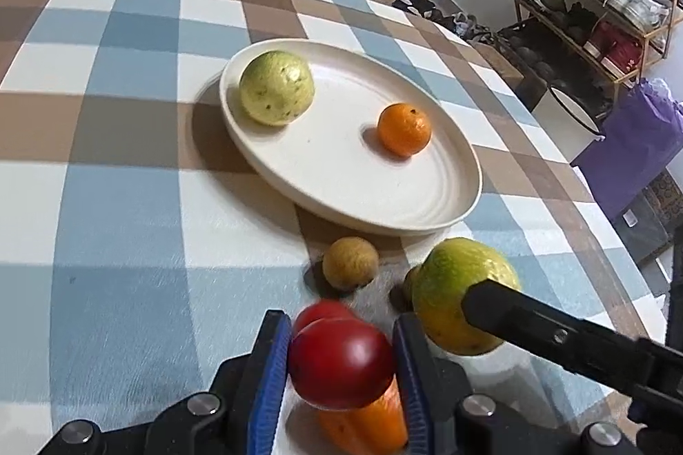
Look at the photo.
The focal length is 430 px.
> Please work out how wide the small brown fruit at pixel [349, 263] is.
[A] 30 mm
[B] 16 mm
[A]
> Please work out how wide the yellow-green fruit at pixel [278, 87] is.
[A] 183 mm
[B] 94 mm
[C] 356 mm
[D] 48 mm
[D]
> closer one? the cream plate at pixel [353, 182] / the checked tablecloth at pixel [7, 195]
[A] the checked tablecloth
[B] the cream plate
[A]
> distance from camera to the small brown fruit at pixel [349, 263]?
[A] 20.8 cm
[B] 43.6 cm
[A]
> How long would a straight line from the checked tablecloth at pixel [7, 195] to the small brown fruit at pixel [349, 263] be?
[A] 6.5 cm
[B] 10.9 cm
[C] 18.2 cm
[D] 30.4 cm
[C]
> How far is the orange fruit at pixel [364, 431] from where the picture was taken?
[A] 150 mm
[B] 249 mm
[A]
